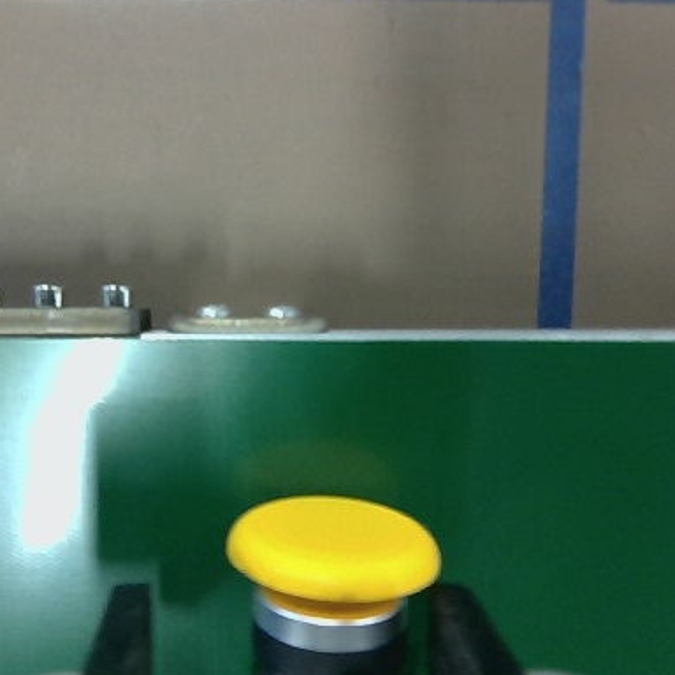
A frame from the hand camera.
### For a straight-on approach to the yellow button at (322,549), what lateral and vertical repositioning does the gripper need first in centimetres? Answer in a sentence.
The offset is 0.3 cm right and 2.0 cm up.

### For this image, determine the depth of the yellow button at (322,549). [centimetres] Answer in a sentence.
Its depth is about 14.6 cm.

